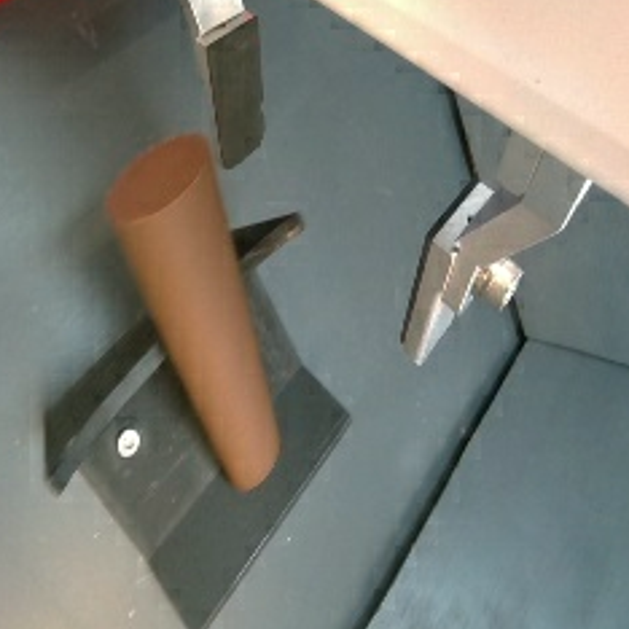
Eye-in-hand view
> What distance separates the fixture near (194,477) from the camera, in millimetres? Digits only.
228
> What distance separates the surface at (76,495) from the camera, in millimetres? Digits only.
201
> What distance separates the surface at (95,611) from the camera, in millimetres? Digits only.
208
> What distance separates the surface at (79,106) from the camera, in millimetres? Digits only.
196
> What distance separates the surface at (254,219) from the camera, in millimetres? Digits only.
251
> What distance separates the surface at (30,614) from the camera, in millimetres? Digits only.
192
